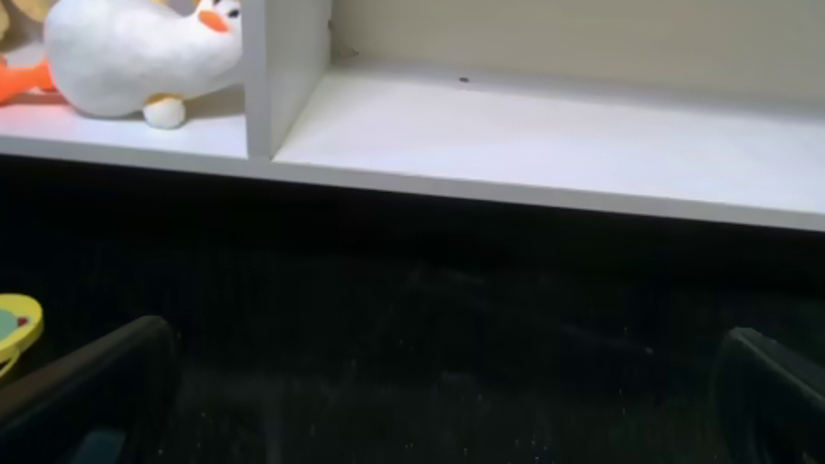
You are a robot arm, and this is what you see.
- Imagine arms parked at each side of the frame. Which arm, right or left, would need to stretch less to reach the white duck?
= left
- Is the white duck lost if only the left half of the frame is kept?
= no
